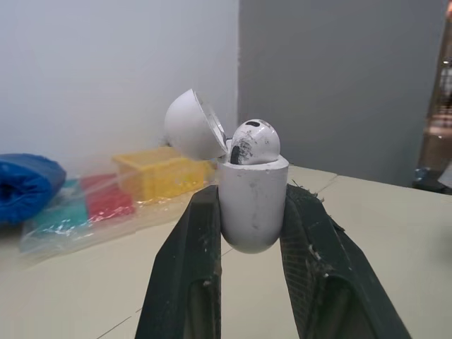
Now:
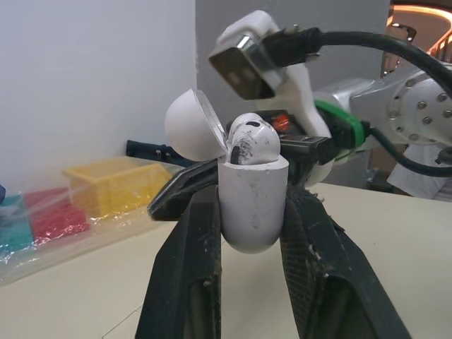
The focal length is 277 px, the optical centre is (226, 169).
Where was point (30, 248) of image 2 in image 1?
[86, 224]
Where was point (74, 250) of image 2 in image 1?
[123, 229]
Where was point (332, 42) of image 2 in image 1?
moved
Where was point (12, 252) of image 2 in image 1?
[72, 227]
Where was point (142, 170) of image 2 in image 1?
[184, 160]
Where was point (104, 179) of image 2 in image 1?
[150, 166]
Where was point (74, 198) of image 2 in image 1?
[122, 183]
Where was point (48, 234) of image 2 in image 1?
[101, 213]
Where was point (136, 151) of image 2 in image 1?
hidden
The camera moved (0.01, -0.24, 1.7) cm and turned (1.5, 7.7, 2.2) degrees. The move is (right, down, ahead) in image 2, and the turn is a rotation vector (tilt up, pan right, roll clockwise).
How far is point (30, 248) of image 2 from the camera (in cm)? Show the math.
In image 1: (86, 224)
Lens distortion: small
Without the rotation = (86, 224) rotated by (-1.5, -7.7, -2.2) degrees = (37, 243)
Shift in x = 37 − 30 = 7 px, too small to triangulate
Depth by eye ≈ 35.3 cm
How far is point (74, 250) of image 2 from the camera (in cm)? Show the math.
In image 1: (123, 229)
Lens distortion: small
Without the rotation = (123, 229) rotated by (-1.5, -7.7, -2.2) degrees = (80, 246)
Shift in x = 80 − 74 = 6 px, too small to triangulate
Depth by eye ≈ 36.1 cm
